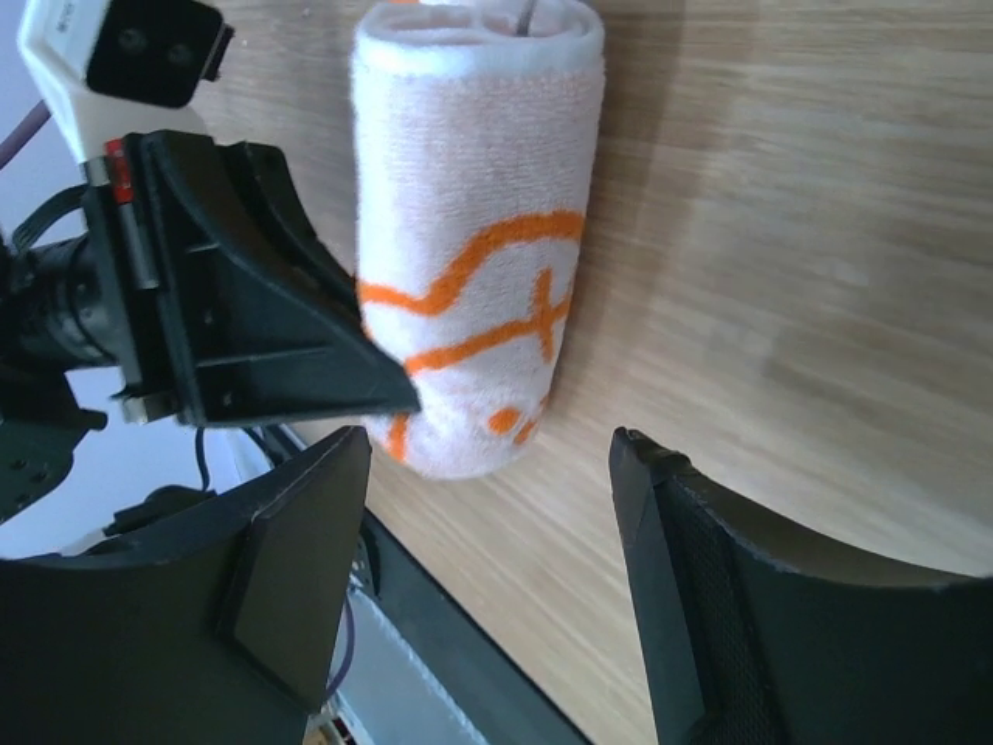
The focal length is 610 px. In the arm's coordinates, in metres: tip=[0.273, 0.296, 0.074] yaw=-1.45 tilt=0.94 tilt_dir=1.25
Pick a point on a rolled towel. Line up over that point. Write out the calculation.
Rolled towel: pixel (474, 264)
Going straight down, the gripper lands at: (646, 370)
Gap right in the image ≈ -0.023 m
Gap up in the image ≈ 0.036 m
Image right, in the arm's axes = (cos(yaw), sin(yaw)) = (cos(-1.45), sin(-1.45)) = (0.121, -0.993)
Image up, in the arm's axes = (-sin(yaw), cos(yaw)) = (0.993, 0.121)
Move = gap right · image right + gap up · image up = -0.023 · (0.121, -0.993) + 0.036 · (0.993, 0.121) = (0.033, 0.027) m
Goal = tip + move = (0.273, 0.296) + (0.033, 0.027) = (0.306, 0.323) m
Length of the move = √(0.033² + 0.027²) = 0.043 m
Lined up already (within 0.02 m)? 0.043 ≥ 0.02, so no
